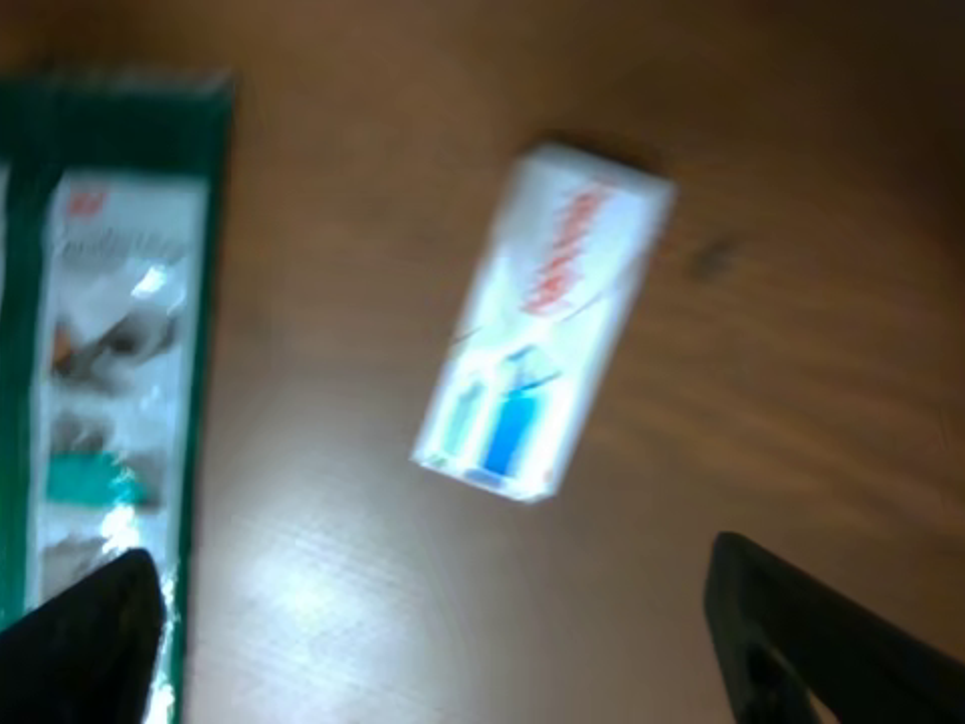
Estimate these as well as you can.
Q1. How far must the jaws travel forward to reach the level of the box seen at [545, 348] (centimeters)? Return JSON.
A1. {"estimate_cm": 14.9}

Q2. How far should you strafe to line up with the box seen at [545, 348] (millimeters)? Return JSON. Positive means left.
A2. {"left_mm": -46}

